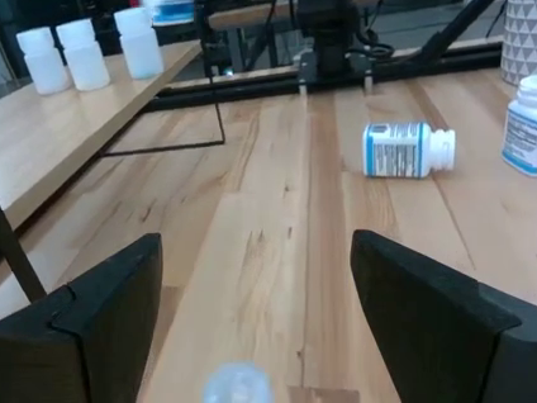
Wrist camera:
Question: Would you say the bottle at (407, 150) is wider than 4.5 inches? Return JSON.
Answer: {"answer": false}

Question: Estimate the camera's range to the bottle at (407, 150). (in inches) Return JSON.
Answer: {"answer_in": 15.7}

